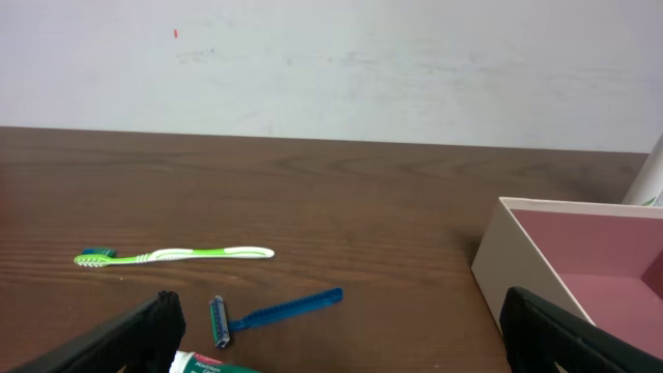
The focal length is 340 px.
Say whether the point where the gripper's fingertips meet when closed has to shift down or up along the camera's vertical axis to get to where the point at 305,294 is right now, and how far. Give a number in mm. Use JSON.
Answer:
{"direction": "down", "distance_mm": 67}

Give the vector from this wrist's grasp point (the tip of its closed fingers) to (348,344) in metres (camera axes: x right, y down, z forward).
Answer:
(0.013, 0.094, 0.177)

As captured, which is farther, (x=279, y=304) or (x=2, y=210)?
(x=2, y=210)

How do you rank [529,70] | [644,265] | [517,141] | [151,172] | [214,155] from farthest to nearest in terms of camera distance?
[517,141]
[529,70]
[214,155]
[151,172]
[644,265]

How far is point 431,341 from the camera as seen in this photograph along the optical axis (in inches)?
11.04

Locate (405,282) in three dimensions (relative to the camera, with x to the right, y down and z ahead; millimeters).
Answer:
(71, 95, 336)

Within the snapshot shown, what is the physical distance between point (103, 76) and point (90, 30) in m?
0.07

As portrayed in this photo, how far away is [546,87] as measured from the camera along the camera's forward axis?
1.962 feet

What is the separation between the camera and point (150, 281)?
31.3 centimetres

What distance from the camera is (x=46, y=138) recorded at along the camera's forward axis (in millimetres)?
547

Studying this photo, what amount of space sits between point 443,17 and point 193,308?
0.57 meters

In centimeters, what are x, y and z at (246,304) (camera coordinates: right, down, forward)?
(-7.9, 10.4, 29.9)

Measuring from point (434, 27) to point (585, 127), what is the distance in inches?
14.72

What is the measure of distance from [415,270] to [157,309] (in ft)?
1.01

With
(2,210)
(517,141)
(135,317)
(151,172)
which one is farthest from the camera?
(517,141)

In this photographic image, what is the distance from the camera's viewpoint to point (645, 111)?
0.64 metres

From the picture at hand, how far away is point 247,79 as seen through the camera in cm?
56.0

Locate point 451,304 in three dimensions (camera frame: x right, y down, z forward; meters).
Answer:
(0.110, 0.110, 0.317)

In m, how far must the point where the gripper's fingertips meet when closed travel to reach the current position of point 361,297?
0.23

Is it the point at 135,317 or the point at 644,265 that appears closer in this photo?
the point at 135,317

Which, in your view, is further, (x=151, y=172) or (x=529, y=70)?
(x=529, y=70)

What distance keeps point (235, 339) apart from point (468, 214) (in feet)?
1.06

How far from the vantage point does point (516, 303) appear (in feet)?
0.27

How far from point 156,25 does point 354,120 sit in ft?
1.14

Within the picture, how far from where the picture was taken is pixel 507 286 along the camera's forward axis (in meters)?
0.28

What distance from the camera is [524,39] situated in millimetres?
552

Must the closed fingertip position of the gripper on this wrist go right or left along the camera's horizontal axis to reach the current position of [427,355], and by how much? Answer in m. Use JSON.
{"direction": "right", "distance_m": 0.076}
